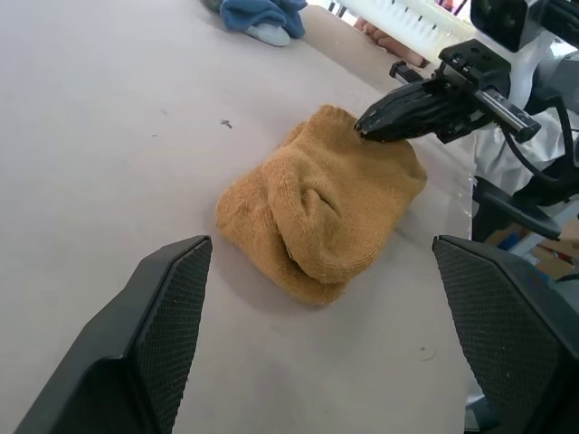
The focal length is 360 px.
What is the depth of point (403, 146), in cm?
25.2
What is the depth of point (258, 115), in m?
0.26
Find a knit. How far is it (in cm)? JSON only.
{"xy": [314, 212], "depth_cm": 15.7}
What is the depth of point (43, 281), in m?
0.12
